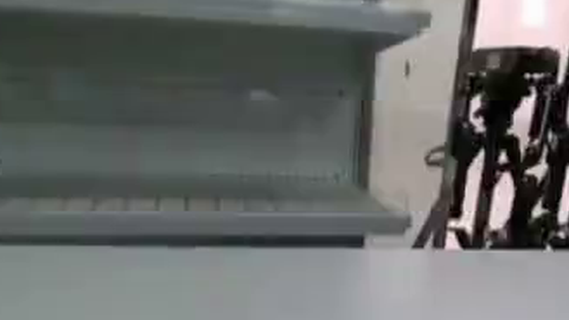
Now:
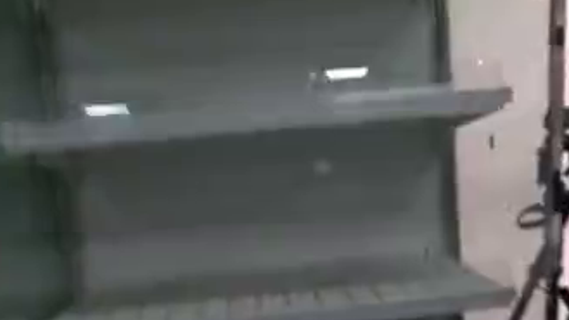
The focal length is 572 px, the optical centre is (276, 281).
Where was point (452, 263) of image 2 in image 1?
[360, 190]
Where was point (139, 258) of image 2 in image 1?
[36, 148]
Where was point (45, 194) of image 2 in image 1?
out of view
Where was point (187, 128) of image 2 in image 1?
[90, 2]
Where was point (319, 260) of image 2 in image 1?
[227, 173]
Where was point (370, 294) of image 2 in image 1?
[271, 209]
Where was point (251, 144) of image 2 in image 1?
[167, 40]
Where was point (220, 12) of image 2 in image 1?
out of view
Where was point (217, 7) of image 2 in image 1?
out of view
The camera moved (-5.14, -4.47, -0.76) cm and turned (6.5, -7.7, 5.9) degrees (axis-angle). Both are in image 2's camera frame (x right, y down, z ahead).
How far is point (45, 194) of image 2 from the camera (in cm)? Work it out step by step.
In image 1: out of view, so can't triangulate
Depth ≈ 121.1 cm
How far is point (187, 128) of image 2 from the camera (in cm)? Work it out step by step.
In image 1: (90, 2)
Lens distortion: small
Without the rotation = (90, 2) rotated by (-6.5, 7.7, -5.9) degrees = (156, 101)
Shift in x = 156 − 187 = -31 px
Pixels from centre = 156 − 276 = -120 px
Depth = (focal length × move right − pixels from centre × move ahead) / shift = (572 × (-5.14) − (-120) × (-0.76)) / (-31) = (-2940.08 − 91.2) / (-31) = -3031.28 / (-31) = 97.8 cm
